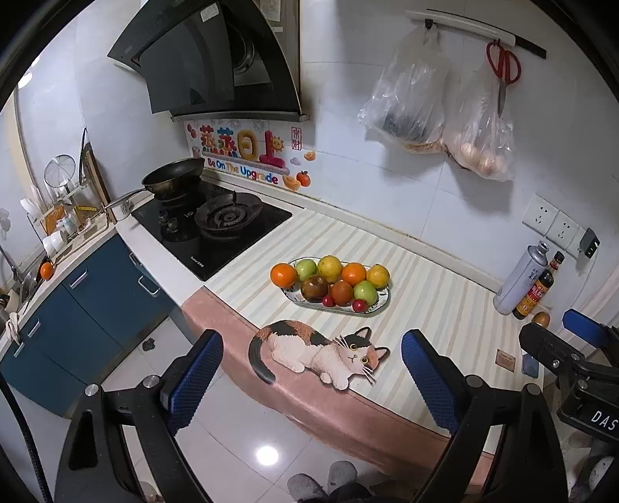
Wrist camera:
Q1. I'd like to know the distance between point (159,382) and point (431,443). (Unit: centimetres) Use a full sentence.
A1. Measured in 3D, the distance from point (159,382) to point (431,443) is 50.2 cm.

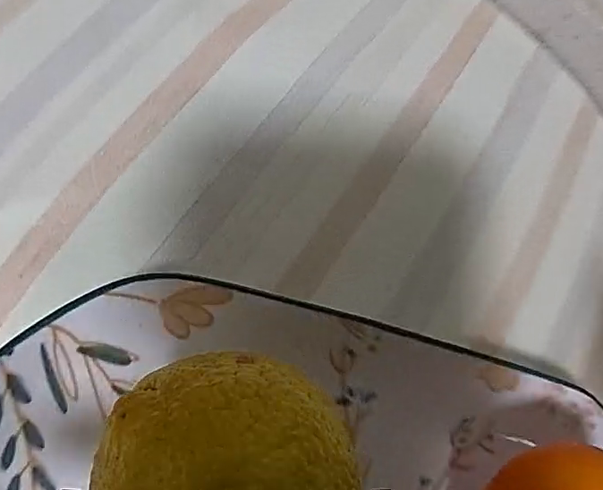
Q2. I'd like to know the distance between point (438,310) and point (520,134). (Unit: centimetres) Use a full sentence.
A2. Measured in 3D, the distance from point (438,310) to point (520,134) is 10.7 cm.

